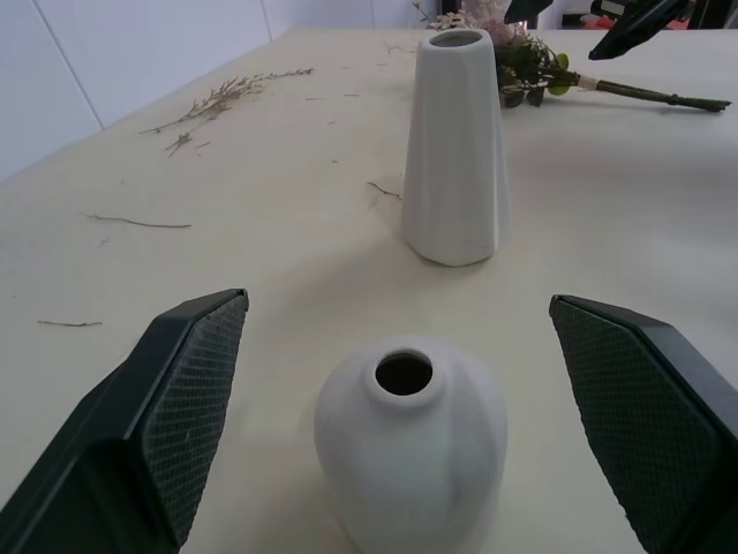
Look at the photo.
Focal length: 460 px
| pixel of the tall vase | (453, 144) |
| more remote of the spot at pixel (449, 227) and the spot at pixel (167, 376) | The spot at pixel (449, 227). |
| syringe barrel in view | False. |
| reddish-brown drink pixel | Not visible. |
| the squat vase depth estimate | 5 inches. |
